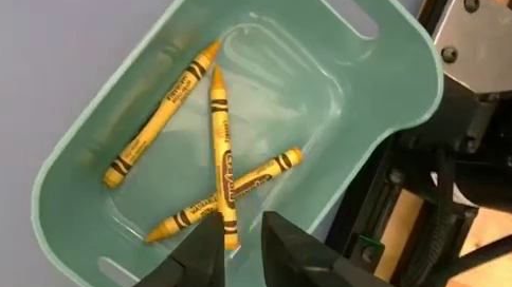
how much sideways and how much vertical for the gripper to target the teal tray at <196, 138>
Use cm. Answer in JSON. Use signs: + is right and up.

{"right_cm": -2.1, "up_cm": 0.7}

